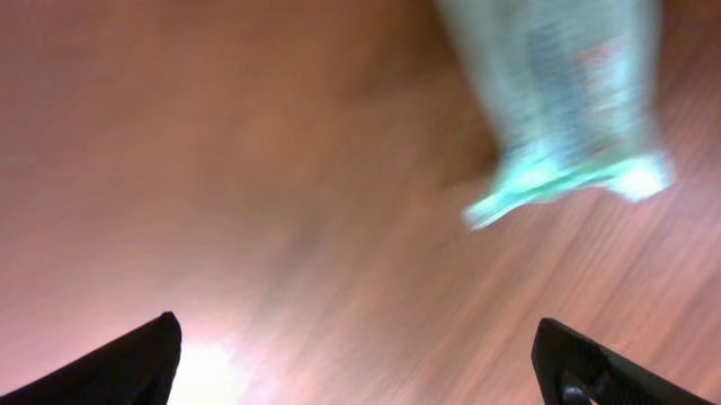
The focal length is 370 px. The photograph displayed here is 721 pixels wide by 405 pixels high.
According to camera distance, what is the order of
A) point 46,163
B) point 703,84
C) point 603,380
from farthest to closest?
point 46,163 → point 703,84 → point 603,380

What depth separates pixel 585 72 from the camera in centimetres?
16.4

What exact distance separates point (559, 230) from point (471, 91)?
80 millimetres

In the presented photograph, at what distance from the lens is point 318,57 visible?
0.552 feet

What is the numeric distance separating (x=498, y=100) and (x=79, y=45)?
0.200 meters

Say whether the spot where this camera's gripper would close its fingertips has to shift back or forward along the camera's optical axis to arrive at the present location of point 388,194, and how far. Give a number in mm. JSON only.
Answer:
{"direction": "forward", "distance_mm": 84}

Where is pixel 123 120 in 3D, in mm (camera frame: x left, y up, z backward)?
(115, 40, -178)

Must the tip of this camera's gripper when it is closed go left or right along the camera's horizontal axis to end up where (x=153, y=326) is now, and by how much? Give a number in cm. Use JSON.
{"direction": "left", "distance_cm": 4.7}

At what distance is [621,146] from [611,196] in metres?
0.024

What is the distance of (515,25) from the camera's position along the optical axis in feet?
0.531

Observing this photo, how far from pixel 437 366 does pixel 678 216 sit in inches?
5.50

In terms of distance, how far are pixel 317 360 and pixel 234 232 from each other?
82 mm

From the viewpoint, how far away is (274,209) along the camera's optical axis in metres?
0.183

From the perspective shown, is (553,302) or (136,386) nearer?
(136,386)

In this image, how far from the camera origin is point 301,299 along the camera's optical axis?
0.626 ft

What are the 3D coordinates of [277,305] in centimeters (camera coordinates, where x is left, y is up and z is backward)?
(4.2, -5.5, -19.2)

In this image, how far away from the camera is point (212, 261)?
189mm

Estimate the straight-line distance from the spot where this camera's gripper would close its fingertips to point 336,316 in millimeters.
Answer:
101

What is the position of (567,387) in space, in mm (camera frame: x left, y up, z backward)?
(-47, -42, -81)

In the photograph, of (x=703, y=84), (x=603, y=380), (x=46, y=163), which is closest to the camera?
(x=603, y=380)

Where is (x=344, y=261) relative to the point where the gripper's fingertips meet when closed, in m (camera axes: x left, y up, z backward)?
(0.006, 0.004, -0.091)

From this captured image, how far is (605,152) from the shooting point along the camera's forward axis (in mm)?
170

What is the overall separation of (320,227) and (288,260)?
2.4 cm

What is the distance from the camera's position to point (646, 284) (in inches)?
7.16

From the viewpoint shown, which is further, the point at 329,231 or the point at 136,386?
the point at 329,231

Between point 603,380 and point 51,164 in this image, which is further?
point 51,164

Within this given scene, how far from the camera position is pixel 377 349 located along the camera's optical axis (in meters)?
0.194
